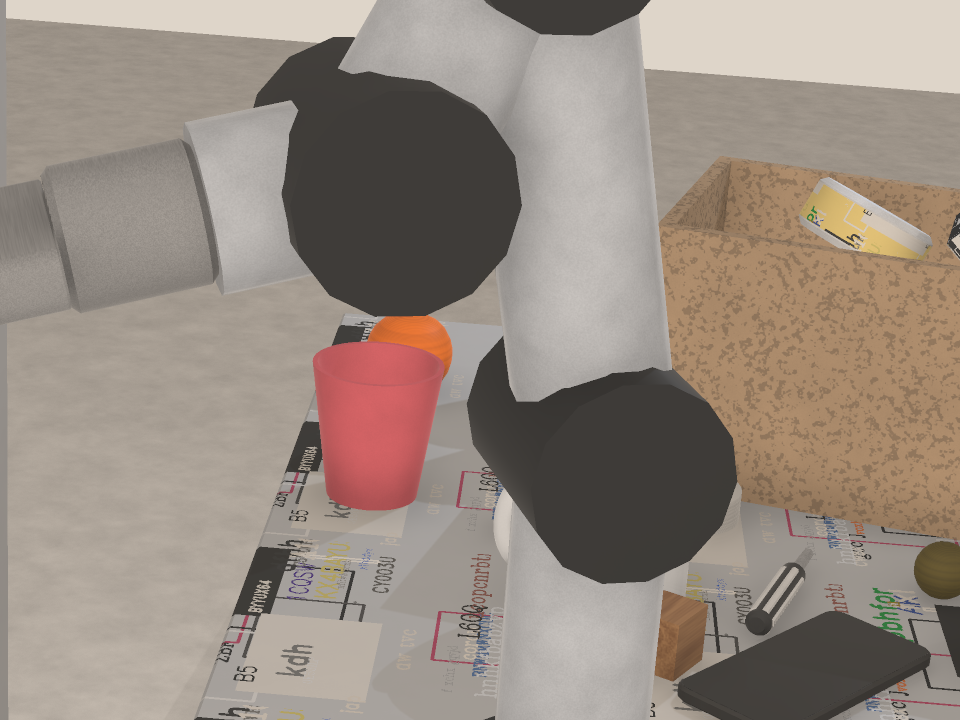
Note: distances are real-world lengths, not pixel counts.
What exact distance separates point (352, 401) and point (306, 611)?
154 mm

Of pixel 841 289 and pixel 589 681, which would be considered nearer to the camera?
pixel 589 681

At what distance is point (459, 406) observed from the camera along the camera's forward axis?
150.9 centimetres

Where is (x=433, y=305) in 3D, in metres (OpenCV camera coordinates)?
(-0.018, -0.021, 0.835)

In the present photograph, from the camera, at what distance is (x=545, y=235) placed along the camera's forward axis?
2.839 feet

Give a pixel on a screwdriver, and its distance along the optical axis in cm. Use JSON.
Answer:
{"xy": [777, 595], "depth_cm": 121.9}

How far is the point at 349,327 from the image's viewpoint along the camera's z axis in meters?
1.652

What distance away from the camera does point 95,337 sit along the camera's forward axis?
3.594m

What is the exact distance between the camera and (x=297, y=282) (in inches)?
155.37

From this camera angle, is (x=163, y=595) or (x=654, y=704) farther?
(x=163, y=595)

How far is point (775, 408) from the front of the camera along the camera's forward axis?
4.459ft

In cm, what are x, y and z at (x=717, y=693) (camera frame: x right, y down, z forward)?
(12.1, 17.0, 112.0)

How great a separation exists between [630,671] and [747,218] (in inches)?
25.19

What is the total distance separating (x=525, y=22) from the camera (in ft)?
2.661

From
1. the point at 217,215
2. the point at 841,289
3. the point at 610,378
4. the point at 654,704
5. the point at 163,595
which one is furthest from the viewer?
the point at 163,595

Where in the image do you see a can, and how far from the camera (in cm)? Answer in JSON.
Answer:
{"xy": [860, 223], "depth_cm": 139.8}

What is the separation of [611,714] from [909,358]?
1.501ft

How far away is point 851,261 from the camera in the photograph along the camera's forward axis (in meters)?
1.317
